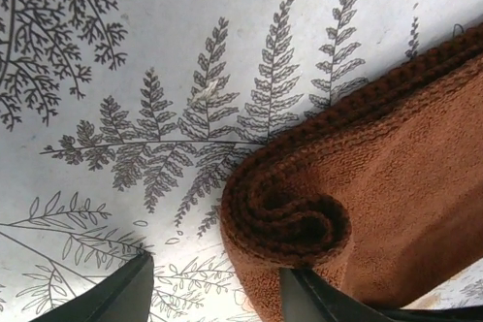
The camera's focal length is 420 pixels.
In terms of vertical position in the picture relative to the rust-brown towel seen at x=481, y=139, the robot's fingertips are further down.
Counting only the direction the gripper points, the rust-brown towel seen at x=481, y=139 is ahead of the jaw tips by 0.048 m.
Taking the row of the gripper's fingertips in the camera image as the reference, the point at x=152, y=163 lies above it.
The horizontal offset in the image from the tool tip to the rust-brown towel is 0.107 m to the right.
